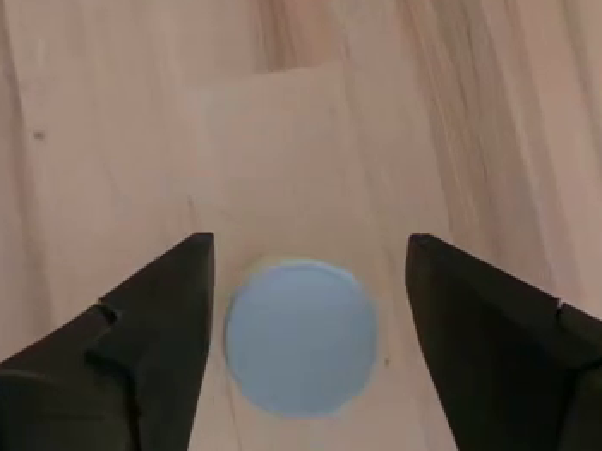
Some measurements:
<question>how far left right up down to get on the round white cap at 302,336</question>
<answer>left 0.2 in, then down 0.2 in</answer>
